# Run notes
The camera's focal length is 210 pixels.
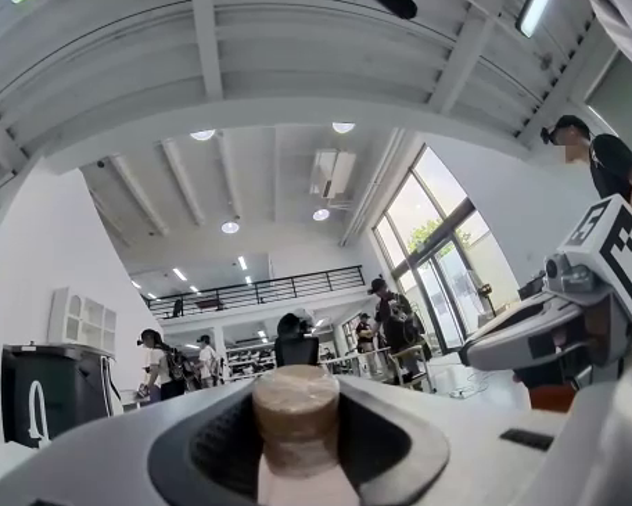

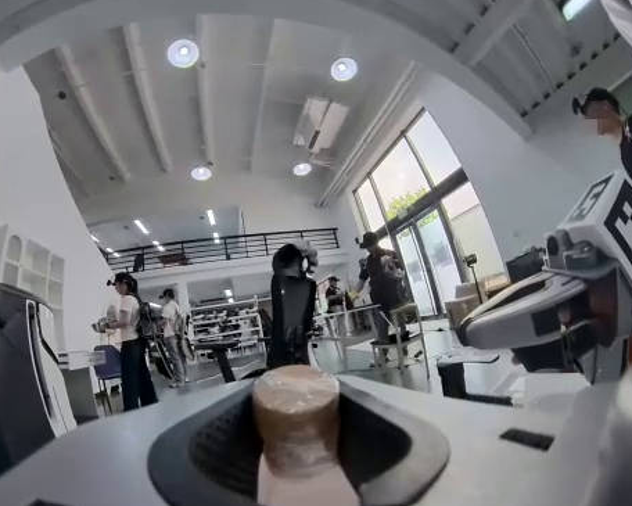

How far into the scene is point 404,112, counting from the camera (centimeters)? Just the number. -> 445
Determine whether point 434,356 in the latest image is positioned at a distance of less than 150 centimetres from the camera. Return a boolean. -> false
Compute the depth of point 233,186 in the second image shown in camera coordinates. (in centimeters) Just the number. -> 653
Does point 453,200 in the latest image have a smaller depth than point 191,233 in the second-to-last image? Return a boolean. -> true
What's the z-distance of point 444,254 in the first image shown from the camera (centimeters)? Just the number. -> 483
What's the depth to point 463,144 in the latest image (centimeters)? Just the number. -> 337
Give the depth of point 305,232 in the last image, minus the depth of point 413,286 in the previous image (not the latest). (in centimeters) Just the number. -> 131
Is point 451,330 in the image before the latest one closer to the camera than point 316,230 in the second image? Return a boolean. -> true
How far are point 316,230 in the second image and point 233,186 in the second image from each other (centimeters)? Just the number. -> 317
